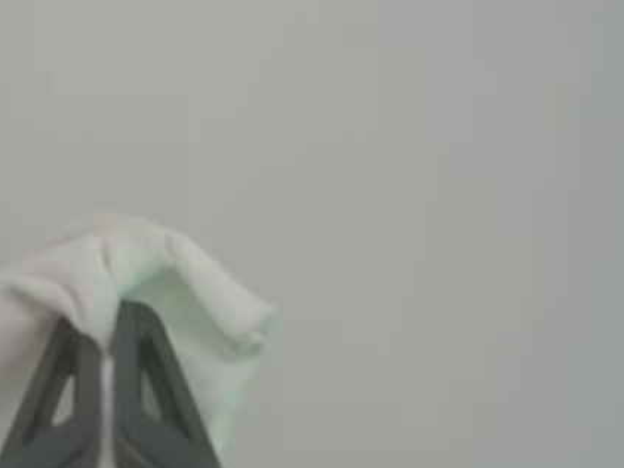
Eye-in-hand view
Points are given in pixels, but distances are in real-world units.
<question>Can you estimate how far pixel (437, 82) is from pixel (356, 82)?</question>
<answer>42 mm</answer>
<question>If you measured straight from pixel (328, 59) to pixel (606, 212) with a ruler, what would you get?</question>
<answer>162 mm</answer>
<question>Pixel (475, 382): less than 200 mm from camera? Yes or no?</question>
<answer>no</answer>
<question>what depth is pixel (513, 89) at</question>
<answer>427 mm</answer>
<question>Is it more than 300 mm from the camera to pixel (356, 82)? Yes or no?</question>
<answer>yes</answer>
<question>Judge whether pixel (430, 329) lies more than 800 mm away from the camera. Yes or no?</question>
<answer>no</answer>
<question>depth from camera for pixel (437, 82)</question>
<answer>425 mm</answer>
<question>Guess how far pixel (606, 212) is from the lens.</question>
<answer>435 mm</answer>
